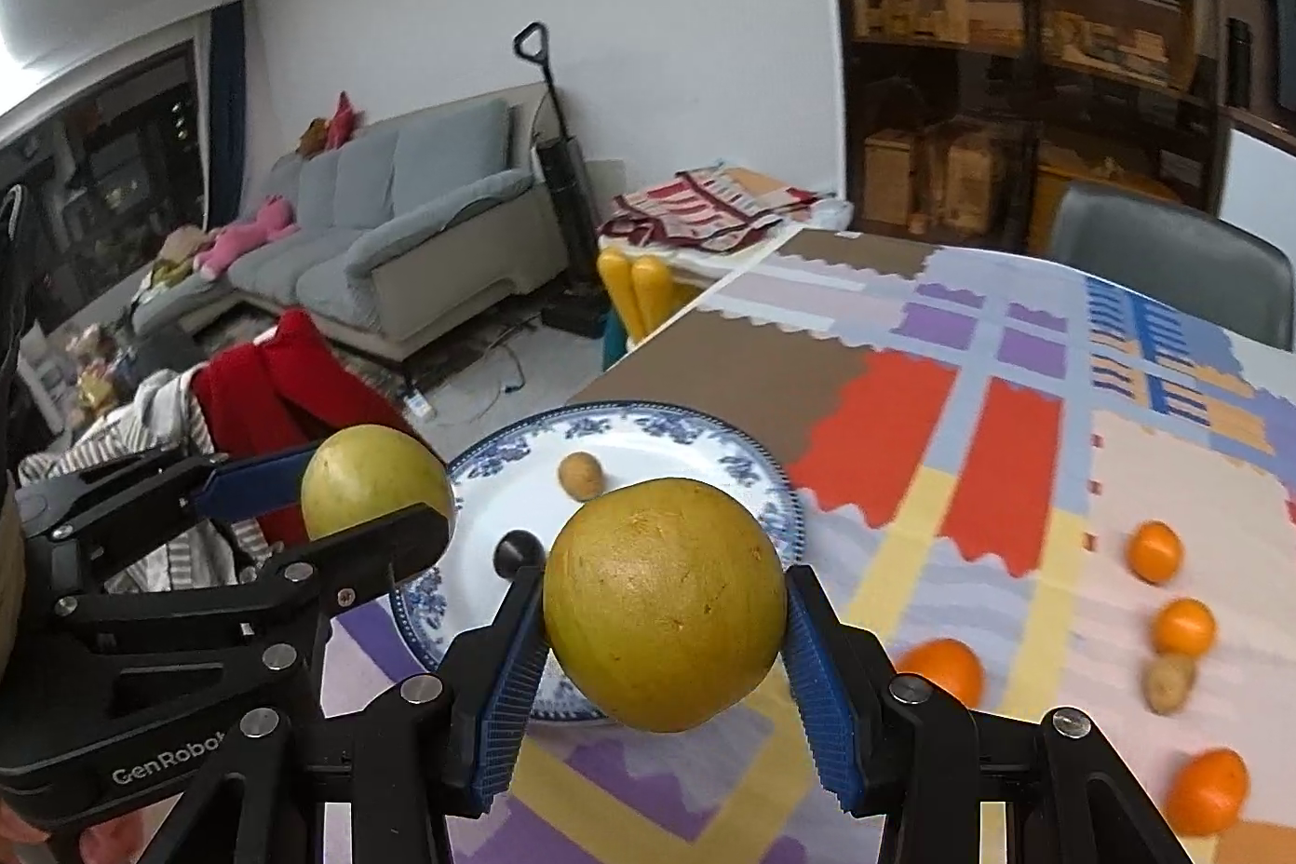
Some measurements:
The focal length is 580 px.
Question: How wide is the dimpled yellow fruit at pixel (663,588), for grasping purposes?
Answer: 4.6 centimetres

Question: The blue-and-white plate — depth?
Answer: 33.5 centimetres

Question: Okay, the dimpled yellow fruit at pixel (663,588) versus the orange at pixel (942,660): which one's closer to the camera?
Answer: The dimpled yellow fruit

